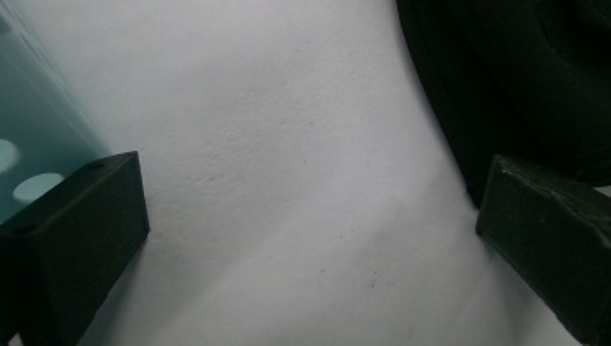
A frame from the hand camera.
How much is the distance from pixel column 209, row 320 to the black glove located at column 535, row 70? -> 101 millimetres or so.
How much is the distance from pixel column 101, row 292 to pixel column 514, row 331? -> 96 millimetres or so.
How much is the distance from pixel column 391, row 123 to pixel column 265, row 204? -> 47 millimetres or so.
How much is the distance from pixel column 216, row 217 to pixel column 322, row 27? -> 79 millimetres or so.
Guess how far pixel column 322, row 27 is from the lens. -> 130 millimetres, roughly.
Distance from camera to pixel column 265, row 204: does it exceed 200 millimetres? (yes/no) -> No
